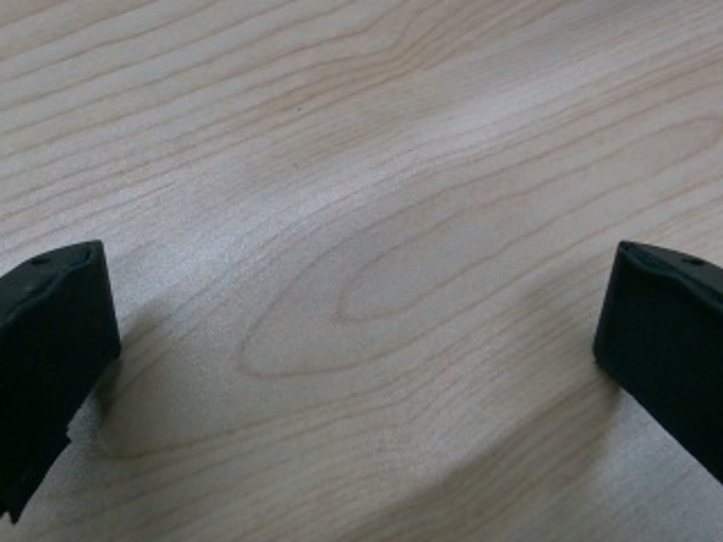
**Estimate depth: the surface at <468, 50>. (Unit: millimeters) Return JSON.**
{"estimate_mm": 153}

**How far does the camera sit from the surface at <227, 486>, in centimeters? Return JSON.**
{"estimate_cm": 10.0}

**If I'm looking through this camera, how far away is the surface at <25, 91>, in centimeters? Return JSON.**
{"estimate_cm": 13.4}

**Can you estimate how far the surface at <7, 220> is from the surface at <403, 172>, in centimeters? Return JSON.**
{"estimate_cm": 10.4}

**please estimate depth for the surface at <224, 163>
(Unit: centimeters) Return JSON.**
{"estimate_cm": 13.1}

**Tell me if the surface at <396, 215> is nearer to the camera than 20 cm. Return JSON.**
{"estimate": true}

